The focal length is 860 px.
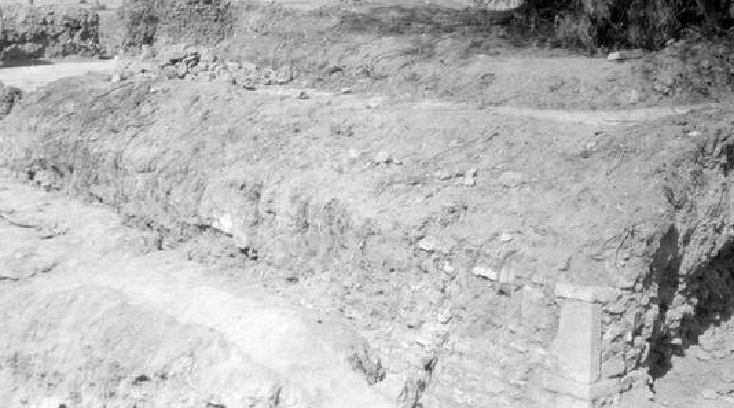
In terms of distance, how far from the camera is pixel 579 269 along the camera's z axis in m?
5.37

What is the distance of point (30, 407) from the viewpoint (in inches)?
249

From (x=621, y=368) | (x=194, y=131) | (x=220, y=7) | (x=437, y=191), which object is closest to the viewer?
(x=621, y=368)

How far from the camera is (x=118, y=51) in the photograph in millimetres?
13401

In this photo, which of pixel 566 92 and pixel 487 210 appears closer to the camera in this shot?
pixel 487 210

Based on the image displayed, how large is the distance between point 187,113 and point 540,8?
4703mm

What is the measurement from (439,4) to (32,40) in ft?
21.8

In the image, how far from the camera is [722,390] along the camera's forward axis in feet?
19.6

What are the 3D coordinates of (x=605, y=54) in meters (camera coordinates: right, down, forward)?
(2.64, -1.66, 9.40)

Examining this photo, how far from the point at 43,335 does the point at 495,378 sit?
3.49 m

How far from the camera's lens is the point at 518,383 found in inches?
215

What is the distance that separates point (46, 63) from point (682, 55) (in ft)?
32.9

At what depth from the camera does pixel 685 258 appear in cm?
586

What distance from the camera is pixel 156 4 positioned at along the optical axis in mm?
12125

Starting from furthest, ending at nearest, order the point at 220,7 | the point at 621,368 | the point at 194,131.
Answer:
the point at 220,7
the point at 194,131
the point at 621,368

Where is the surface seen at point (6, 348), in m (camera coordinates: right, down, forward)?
(-2.79, 1.12, 6.70)

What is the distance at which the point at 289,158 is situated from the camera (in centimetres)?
731

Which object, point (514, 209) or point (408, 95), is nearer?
point (514, 209)

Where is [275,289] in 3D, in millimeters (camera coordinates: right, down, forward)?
(-726, 678, 6831)

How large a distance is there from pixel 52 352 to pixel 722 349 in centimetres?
503

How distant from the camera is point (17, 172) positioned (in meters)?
9.40

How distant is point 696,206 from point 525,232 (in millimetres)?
1254
